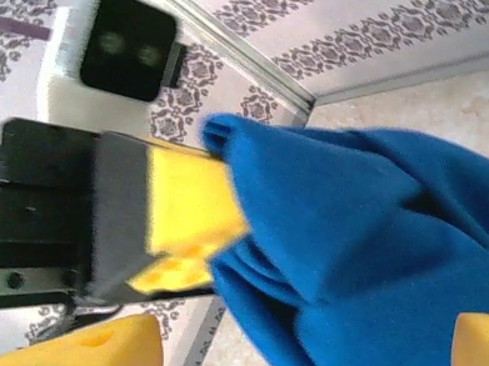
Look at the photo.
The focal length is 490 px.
The sideways correction needed to align the end effector with the blue cloth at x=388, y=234 is 2.4 centimeters to the right.
Depth-wise, along the approach, the blue cloth lies in front of the fingers by 5.1 centimeters.
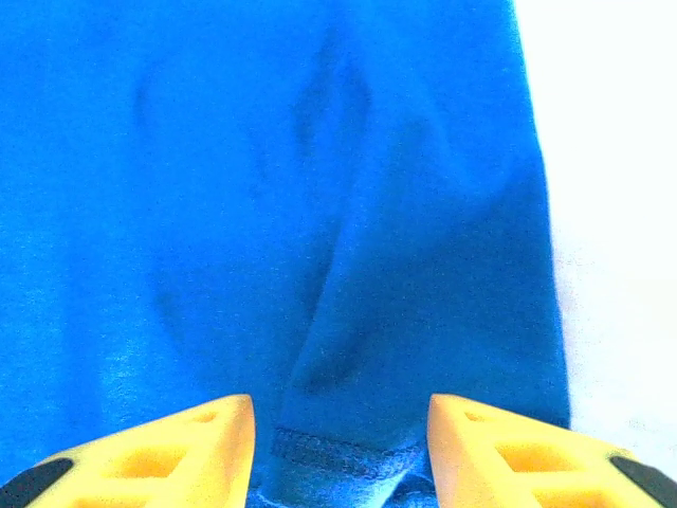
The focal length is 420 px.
The sideways correction needed to align the end effector with the blue cloth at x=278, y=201 is 1.9 centimeters to the left.
Depth-wise, along the approach, the blue cloth lies in front of the fingers by 5.4 centimeters.
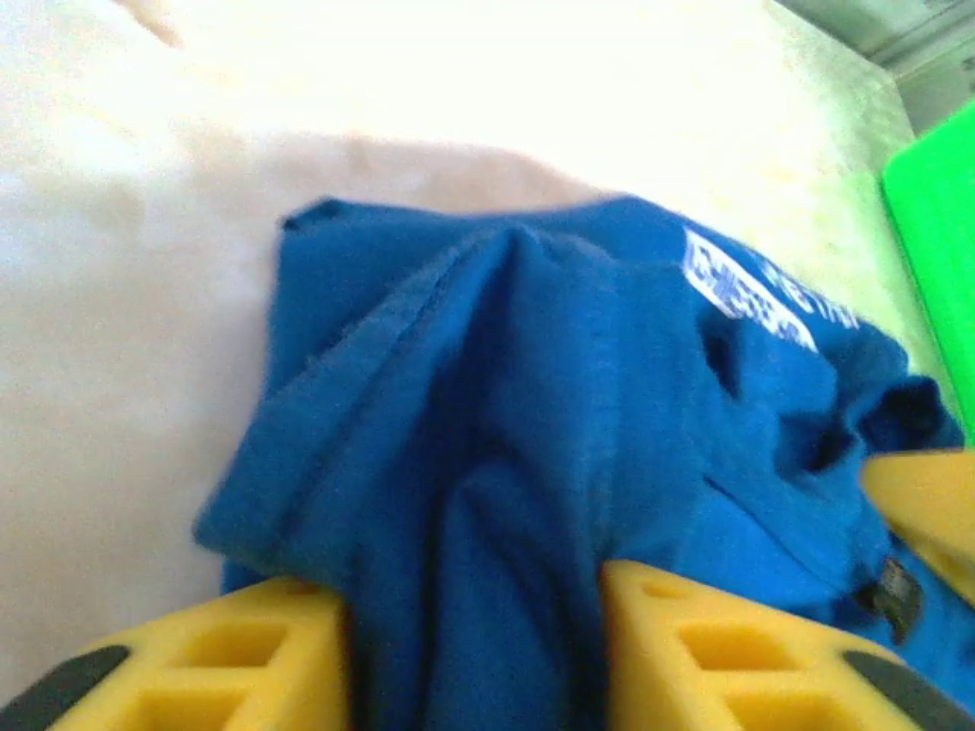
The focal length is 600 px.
The sideways correction needed to align the end effector with the blue cloth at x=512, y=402 is 0.4 centimeters to the right.
Depth-wise, along the approach, the green basket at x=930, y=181 lies in front of the fingers by 30.7 centimeters.
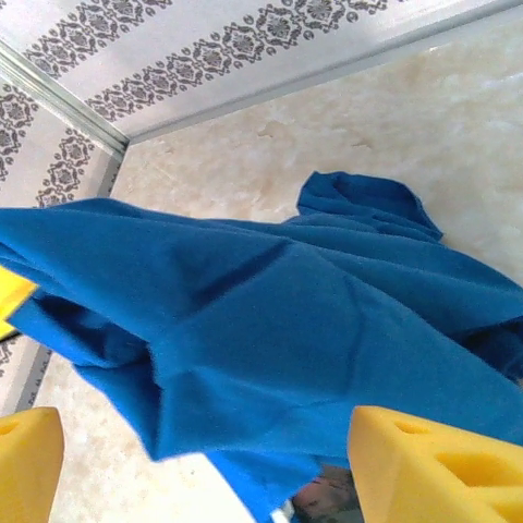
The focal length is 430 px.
The sideways correction needed to align the end effector with the blue cloth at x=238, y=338 is 1.2 centimeters to the right.
Depth-wise, along the approach, the blue cloth lies in front of the fingers by 5.3 centimeters.
